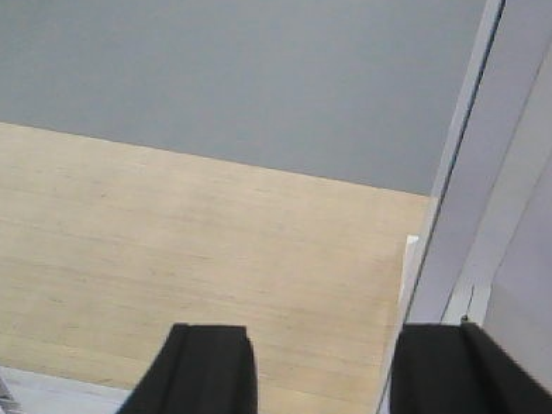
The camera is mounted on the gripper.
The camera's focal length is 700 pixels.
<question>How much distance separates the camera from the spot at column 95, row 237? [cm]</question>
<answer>132 centimeters</answer>
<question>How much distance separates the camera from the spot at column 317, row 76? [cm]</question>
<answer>166 centimeters</answer>
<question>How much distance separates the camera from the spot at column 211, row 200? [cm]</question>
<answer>138 centimeters</answer>
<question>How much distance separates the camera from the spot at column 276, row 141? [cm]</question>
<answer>151 centimeters</answer>
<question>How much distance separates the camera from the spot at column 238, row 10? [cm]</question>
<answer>178 centimeters</answer>
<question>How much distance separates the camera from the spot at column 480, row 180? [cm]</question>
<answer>50 centimeters</answer>
